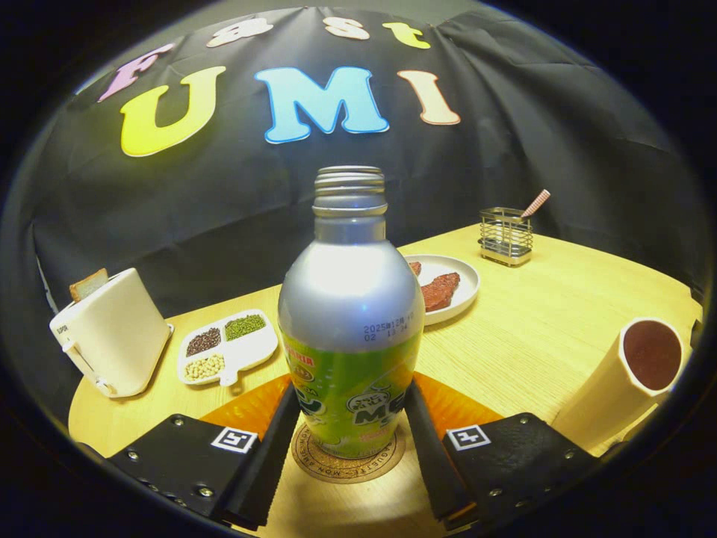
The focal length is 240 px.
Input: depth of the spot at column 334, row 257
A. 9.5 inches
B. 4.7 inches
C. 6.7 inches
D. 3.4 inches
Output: D.
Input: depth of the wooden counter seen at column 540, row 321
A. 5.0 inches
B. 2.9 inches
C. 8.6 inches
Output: C.
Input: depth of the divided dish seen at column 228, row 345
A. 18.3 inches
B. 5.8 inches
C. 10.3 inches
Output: C.
